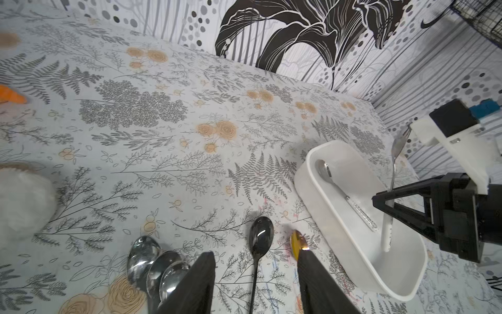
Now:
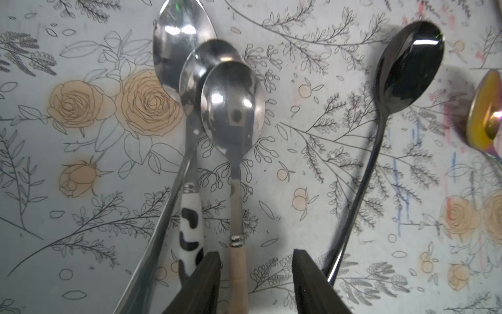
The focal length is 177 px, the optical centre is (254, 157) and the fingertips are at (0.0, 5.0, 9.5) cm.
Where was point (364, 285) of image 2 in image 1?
out of view
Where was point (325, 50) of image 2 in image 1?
[224, 233]
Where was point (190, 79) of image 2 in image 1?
[152, 282]
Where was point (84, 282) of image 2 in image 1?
out of view
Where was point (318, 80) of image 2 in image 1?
[222, 250]
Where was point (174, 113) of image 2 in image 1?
[141, 297]
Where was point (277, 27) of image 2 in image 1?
[199, 227]
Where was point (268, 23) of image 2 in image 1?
[194, 227]
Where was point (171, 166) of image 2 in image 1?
out of view
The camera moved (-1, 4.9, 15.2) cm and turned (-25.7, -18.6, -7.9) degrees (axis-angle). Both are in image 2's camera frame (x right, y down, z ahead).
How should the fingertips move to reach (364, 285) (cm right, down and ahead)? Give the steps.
In image 1: out of view, so can't triangulate
Depth by eye ≈ 11.5 cm
Right of the camera ≈ 7.2 cm
Down from the camera ≈ 7.8 cm
From the fingertips = (right, down, depth) − fingertips = (7.2, 7.8, 11.5) − (0.0, 5.0, 9.5) = (7.2, 2.8, 2.0) cm
Is that point where the fingertips would close? no
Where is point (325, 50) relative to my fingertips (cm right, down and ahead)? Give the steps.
In image 1: (224, 233)
Lens distortion: small, but non-square pixels can throw off triangulation
Depth by eye ≈ 12.3 cm
Right of the camera ≈ 5.0 cm
Down from the camera ≈ -7.0 cm
From the fingertips = (right, down, depth) − fingertips = (5.0, -7.0, 12.3) − (0.0, 5.0, 9.5) = (5.0, -12.0, 2.8) cm
Is that point where the fingertips would close? no
